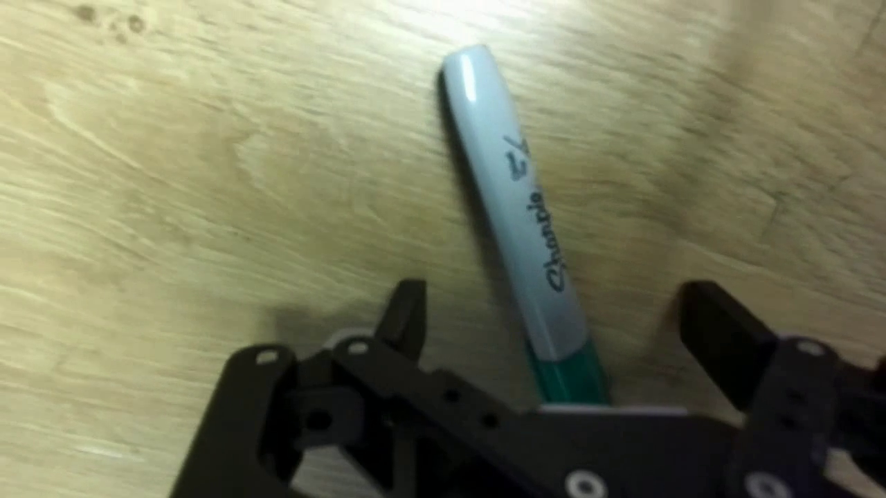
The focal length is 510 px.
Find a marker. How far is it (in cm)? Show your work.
Pixel: (564, 360)
Opposite edges: (495, 239), (551, 220)
Size in the image = sqrt((551 - 495)**2 + (239 - 220)**2) = 59 px
True size ~ 1.6 cm
Distance from the camera = focal length * true size / size in the image = 510 * 1.6 / 59 = 13.8 cm
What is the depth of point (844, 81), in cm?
14.6
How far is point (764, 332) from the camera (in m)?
0.13
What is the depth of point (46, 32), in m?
0.13
